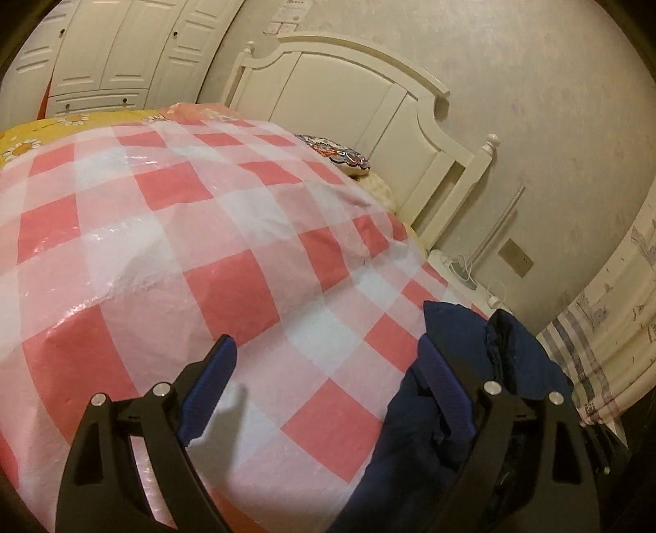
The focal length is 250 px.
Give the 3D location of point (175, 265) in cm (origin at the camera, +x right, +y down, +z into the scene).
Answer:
(-9.0, -0.3, 13.3)

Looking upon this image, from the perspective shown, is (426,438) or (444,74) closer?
(426,438)

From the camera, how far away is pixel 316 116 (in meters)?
1.070

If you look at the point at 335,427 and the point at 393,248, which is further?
the point at 393,248

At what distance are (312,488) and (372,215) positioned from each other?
1.087 feet

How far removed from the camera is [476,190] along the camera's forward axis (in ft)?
2.920

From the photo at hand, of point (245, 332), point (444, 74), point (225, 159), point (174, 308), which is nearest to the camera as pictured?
point (174, 308)

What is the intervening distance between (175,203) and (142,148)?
0.354 feet

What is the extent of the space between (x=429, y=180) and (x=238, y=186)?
0.933 meters

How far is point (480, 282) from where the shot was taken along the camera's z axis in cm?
99.8

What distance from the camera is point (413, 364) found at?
20.9cm

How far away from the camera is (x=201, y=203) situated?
0.172m

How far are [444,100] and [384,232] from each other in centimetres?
90.3

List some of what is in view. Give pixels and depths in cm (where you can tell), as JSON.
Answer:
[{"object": "striped curtain", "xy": [594, 340]}, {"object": "cream headboard", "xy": [369, 98], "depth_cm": 92.4}, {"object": "garment", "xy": [414, 442], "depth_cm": 12.9}, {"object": "pink-and-white checked plastic sheet", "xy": [172, 229], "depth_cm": 14.4}]

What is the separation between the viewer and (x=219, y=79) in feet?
4.200

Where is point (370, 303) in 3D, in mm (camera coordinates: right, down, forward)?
(45, 34, 257)

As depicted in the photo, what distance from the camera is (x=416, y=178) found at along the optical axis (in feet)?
3.163

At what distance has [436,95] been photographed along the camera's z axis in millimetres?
786
